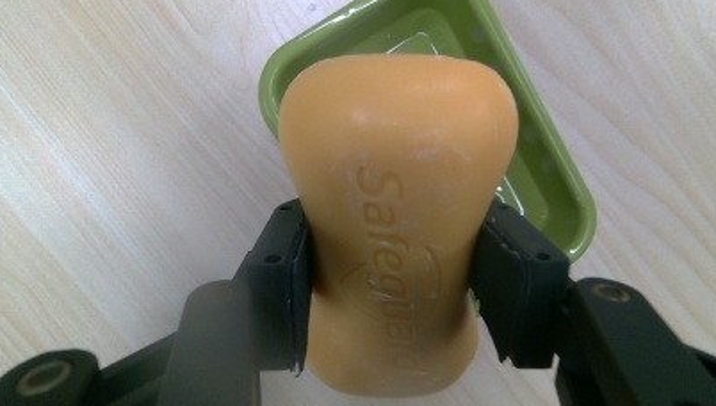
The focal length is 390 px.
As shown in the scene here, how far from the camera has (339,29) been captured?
0.140 meters

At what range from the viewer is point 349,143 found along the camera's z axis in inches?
2.84

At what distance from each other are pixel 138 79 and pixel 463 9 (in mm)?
145

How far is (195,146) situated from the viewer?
7.08 inches

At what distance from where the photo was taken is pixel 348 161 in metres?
0.073

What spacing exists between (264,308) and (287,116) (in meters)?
0.038

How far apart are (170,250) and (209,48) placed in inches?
3.78

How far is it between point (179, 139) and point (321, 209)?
0.128 metres

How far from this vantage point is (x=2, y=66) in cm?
17.6

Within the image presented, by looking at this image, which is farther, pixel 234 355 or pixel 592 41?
pixel 592 41

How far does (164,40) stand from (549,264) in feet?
0.595

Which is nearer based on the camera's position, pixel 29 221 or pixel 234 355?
pixel 234 355

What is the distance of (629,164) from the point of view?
18.5cm

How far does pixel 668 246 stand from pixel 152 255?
25.4 centimetres

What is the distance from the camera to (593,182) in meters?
0.186

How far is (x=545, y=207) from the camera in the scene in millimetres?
169

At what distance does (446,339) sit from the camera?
3.61 inches

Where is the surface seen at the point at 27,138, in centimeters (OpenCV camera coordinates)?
(-15.5, -3.0, 18.0)

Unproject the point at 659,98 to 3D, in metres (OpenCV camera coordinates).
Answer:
(0.142, -0.049, 0.181)

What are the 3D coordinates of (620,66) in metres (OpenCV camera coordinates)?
(0.122, -0.063, 0.179)

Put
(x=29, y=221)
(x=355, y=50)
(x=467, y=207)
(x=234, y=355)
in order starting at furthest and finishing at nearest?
(x=29, y=221), (x=355, y=50), (x=467, y=207), (x=234, y=355)

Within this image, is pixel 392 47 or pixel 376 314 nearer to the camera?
pixel 376 314

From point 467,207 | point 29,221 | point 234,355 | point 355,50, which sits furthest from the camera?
point 29,221
